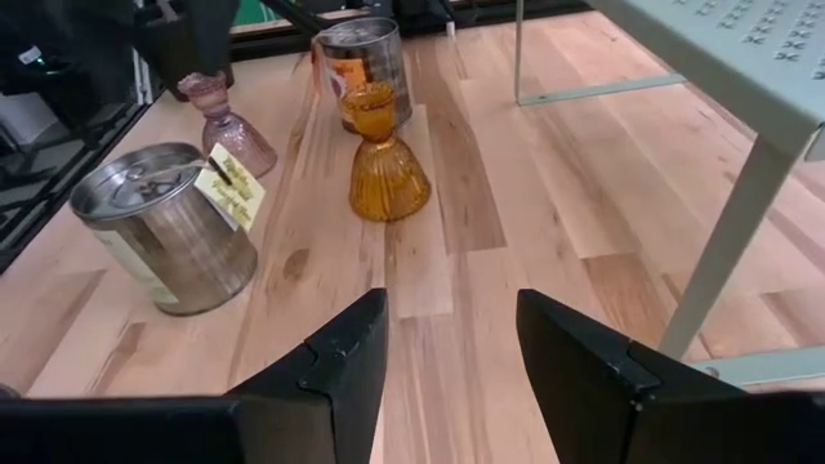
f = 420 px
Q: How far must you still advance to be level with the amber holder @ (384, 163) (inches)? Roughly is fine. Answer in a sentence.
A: The approach-axis offset between the TCP and the amber holder @ (384, 163) is 9 inches.
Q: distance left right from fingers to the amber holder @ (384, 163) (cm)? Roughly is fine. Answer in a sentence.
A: The TCP must translate sideways to align with the amber holder @ (384, 163), by 4 centimeters to the left.
